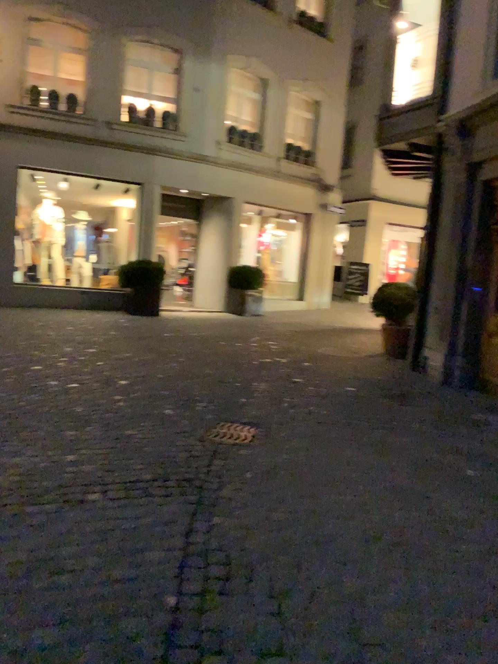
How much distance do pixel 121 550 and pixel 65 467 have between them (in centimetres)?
102

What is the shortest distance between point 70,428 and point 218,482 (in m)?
1.31

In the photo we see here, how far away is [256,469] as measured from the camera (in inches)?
142

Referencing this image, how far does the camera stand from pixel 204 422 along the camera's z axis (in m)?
4.56

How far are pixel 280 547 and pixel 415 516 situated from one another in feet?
2.85

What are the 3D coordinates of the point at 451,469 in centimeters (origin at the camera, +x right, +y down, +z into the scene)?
(139, 99, 376)

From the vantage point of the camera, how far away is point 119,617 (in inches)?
79.7

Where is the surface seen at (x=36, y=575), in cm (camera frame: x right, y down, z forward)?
(-85, 101, 221)

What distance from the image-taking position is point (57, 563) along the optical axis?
7.58 feet

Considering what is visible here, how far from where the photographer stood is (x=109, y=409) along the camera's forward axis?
4.59 meters

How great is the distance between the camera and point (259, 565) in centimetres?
244

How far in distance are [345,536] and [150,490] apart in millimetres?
1119

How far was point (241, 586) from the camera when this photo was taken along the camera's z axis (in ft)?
7.49

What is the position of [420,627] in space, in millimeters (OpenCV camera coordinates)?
(648, 1141, 2072)

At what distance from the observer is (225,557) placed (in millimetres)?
2496

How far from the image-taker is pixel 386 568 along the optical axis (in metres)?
2.48
